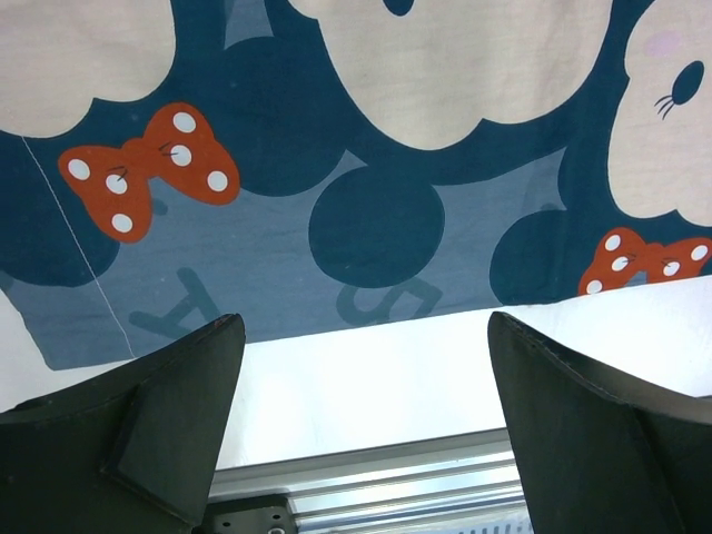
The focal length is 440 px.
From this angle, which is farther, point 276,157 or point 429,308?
point 429,308

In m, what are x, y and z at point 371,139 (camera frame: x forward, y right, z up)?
(0.207, 0.004, 0.061)

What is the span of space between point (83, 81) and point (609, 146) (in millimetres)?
247

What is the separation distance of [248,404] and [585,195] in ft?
0.80

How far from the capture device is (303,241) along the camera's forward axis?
23.2 centimetres

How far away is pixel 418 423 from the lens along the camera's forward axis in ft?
1.05

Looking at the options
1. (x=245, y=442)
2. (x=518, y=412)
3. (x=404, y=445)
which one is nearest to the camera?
(x=518, y=412)

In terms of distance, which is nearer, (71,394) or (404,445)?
(71,394)

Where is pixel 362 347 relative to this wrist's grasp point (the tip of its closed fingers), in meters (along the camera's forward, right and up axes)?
(0.126, -0.001, -0.031)

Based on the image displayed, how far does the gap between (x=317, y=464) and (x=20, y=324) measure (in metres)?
0.22

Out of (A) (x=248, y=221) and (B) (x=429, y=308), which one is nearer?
(A) (x=248, y=221)

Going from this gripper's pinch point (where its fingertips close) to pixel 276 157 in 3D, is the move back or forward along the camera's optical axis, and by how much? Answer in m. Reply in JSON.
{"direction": "forward", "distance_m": 0.058}

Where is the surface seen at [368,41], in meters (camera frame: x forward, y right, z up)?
(0.183, 0.003, 0.096)

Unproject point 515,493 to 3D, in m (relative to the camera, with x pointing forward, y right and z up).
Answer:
(0.375, 0.134, -0.197)

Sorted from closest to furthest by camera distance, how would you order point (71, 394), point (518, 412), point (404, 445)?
point (71, 394), point (518, 412), point (404, 445)

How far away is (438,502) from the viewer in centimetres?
37.2

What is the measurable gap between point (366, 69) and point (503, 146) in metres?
0.08

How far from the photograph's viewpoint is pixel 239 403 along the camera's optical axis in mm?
291

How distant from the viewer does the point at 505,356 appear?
0.13 meters

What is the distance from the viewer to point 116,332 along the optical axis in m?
0.25

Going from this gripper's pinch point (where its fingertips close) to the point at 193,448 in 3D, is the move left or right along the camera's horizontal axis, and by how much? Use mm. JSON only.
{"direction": "left", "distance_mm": 42}

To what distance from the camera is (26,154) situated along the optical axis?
0.19 metres

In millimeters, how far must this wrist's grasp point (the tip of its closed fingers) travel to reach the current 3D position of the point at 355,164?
94

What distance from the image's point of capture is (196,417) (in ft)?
0.35

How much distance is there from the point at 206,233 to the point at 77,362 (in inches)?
4.81

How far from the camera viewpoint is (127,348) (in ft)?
0.84

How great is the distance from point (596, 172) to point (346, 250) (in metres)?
0.14
